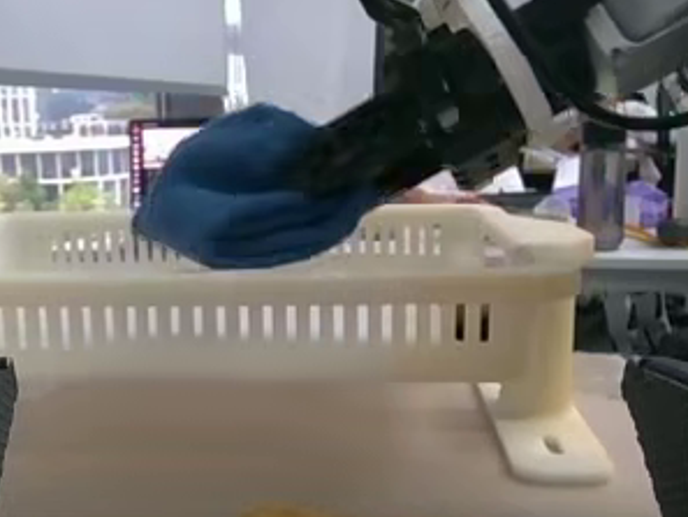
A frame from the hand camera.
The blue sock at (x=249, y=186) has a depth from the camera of 14.0 in.
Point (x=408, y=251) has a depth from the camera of 22.6 in.
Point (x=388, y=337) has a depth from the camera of 15.1 in.
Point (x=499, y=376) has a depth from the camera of 16.0 in.
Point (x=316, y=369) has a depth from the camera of 15.2 in.
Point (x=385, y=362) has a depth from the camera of 15.3 in.
